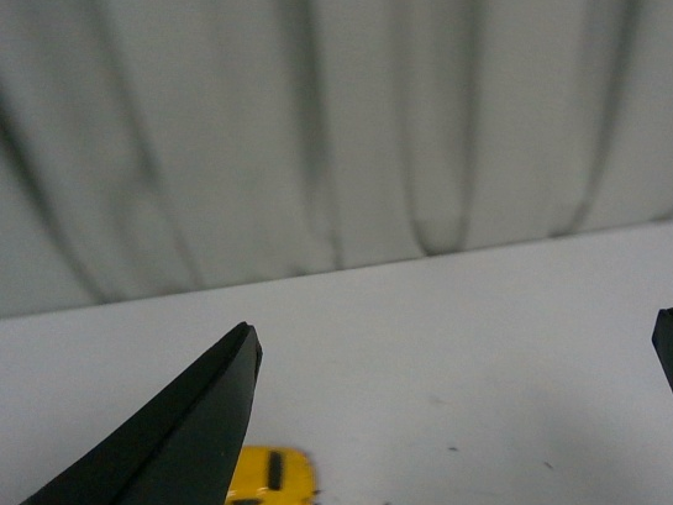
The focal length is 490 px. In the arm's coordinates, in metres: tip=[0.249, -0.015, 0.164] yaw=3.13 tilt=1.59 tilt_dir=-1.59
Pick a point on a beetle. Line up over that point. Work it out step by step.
Beetle: pixel (274, 475)
Going straight down, the gripper lands: below the image
Gap right in the image ≈ -0.105 m
Gap up in the image ≈ 0.125 m
Image right, in the arm's axes = (cos(yaw), sin(yaw)) = (cos(3.13), sin(3.13)) = (-1.000, 0.012)
Image up, in the arm's axes = (-sin(yaw), cos(yaw)) = (-0.012, -1.000)
Move = gap right × image right + gap up × image up = -0.105 × (-1.000, 0.012) + 0.125 × (-0.012, -1.000) = (0.103, -0.126) m
Target = tip + move = (0.249, -0.015) + (0.103, -0.126) = (0.352, -0.141) m
Distance to move = √(0.103² + (-0.126)²) = 0.163 m
Lined up to begin with (within 0.02 m)? 0.163 ≥ 0.02, so no
